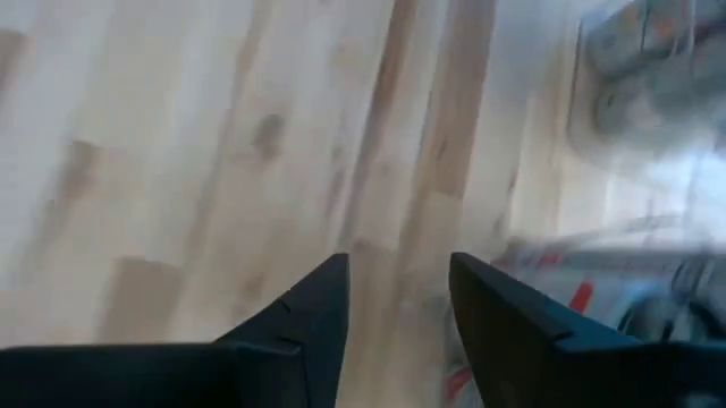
- Compare the depth of the surface at column 584, row 179 and the surface at column 213, row 56; which is closer to the camera? Use a full sentence.
- Looking at the surface at column 584, row 179 and the surface at column 213, row 56, what sits nearer the lens is the surface at column 213, row 56.
- Camera-to-surface at column 445, row 54 range, in metres? Use a full sentence.
- The surface at column 445, row 54 lies at roughly 0.298 meters from the camera.
- Tell me how far into the scene the surface at column 307, row 330 sits, measured from the camera. I need it in metres. Use a full sentence.
- Looking through the camera, the surface at column 307, row 330 is about 0.062 meters away.
- distance from camera to the surface at column 322, row 343, in metres? Use a full sentence.
- Seen from the camera, the surface at column 322, row 343 lies at a depth of 0.070 meters.
- What's the distance from my viewpoint to the surface at column 391, row 178, in metres? Use a full sentence.
- Relative to the camera, the surface at column 391, row 178 sits at a depth of 0.277 meters.
- If I'm looking through this camera, how far away is the surface at column 53, row 92, in metres? Use a full sentence.
- The surface at column 53, row 92 lies at roughly 0.227 meters from the camera.
